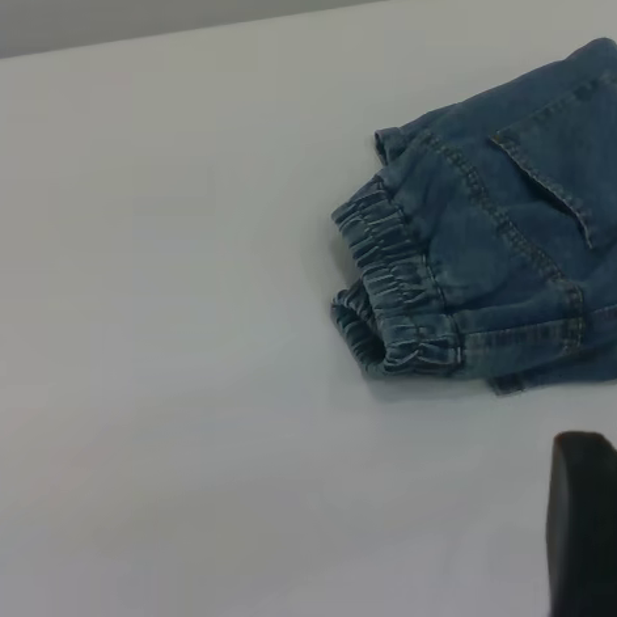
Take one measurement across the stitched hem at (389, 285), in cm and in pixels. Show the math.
Real size ~ 6.8 cm
Edges: (332, 313), (426, 269)
Size in the image = sqrt((426 - 332)**2 + (313 - 269)**2) = 104 px
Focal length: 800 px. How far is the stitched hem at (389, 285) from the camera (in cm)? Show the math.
Depth = focal length * real size / size in the image = 800 * 6.8 / 104 = 52.3 cm
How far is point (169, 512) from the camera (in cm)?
43.4
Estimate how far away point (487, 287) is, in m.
0.483
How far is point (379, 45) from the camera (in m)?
0.680
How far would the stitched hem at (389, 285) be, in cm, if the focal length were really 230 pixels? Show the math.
Depth = focal length * real size / size in the image = 230 * 6.8 / 104 = 15.0 cm
